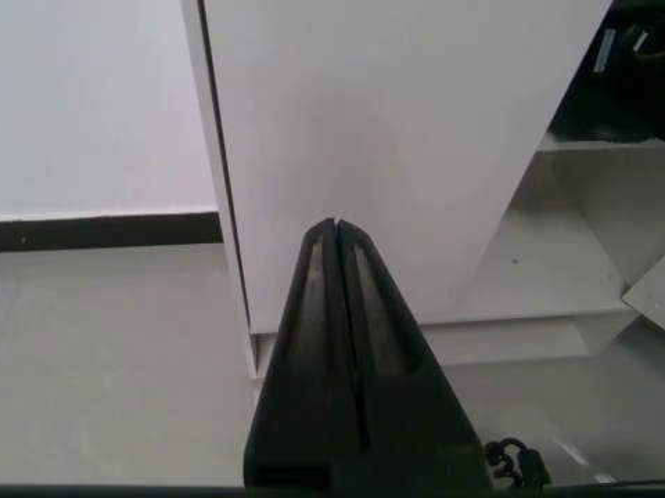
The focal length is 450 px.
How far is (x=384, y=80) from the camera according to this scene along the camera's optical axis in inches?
9.69

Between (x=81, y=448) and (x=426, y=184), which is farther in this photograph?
(x=81, y=448)

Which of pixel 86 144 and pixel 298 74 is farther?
pixel 86 144

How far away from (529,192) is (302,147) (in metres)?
0.377

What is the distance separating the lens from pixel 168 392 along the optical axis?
0.501m

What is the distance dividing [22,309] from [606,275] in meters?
0.686

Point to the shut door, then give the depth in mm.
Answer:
(370,125), 267 mm

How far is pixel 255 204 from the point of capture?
299 millimetres

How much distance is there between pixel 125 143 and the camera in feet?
1.642

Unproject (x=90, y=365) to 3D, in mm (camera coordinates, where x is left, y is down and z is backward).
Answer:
(289, 139, -509)

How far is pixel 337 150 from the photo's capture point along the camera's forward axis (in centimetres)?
27.6

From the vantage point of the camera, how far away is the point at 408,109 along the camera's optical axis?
262mm

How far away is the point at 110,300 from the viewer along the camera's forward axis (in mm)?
563

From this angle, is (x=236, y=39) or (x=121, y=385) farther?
(x=121, y=385)

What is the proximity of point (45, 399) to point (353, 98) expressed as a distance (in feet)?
1.582

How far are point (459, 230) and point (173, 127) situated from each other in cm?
33.3

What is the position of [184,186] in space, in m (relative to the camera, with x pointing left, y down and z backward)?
(0.188, -0.080, -0.554)

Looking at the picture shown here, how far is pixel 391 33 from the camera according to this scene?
0.746ft
